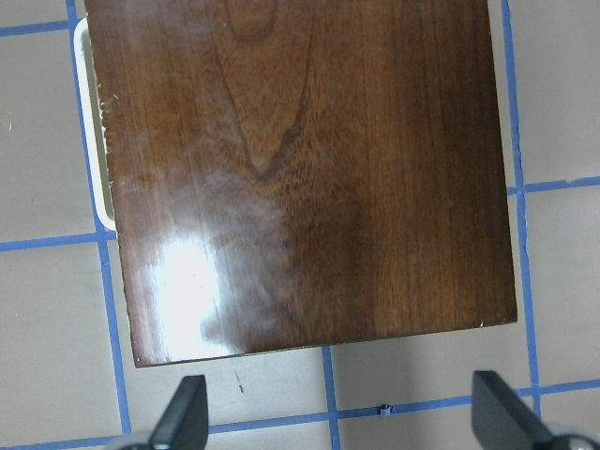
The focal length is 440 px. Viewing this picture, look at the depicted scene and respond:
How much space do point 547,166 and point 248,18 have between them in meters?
0.398

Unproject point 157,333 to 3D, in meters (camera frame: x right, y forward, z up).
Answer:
(-0.095, 0.277, -0.068)

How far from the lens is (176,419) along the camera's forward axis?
116 mm

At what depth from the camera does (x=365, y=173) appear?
274 millimetres

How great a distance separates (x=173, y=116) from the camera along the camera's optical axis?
0.888ft

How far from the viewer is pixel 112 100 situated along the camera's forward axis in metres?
0.270

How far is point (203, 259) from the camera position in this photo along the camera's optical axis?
0.905ft

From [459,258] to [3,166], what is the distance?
0.498 meters

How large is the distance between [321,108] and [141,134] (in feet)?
0.369

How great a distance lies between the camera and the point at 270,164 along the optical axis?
27.3cm

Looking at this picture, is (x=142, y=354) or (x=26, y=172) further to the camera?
(x=26, y=172)

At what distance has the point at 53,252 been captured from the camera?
0.505 m

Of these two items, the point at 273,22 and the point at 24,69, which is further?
the point at 24,69

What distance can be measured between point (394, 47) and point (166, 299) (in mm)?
212

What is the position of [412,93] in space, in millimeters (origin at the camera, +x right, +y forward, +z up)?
(65, 271, 82)

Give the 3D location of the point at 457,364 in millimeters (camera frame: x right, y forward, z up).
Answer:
(182, 530, -168)

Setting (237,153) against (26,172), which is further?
(26,172)

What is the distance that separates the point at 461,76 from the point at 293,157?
11.5 centimetres

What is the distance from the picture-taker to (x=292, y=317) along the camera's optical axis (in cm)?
27.8

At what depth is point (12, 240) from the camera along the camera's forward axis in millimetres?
503

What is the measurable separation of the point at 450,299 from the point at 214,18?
228mm
